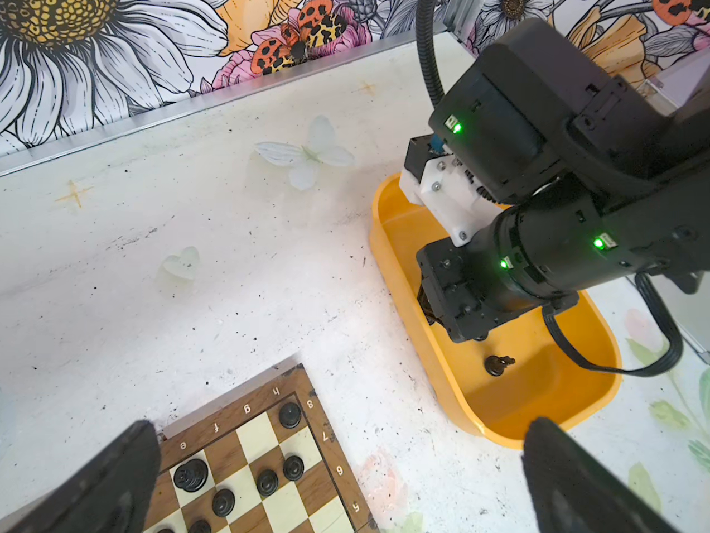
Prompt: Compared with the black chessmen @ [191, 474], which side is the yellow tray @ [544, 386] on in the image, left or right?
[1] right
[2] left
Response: 1

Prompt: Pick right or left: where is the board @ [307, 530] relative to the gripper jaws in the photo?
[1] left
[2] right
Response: 1

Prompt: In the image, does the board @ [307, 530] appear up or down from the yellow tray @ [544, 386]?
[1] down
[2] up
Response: 1

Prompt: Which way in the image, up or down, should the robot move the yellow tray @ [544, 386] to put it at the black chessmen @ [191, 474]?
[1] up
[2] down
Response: 2

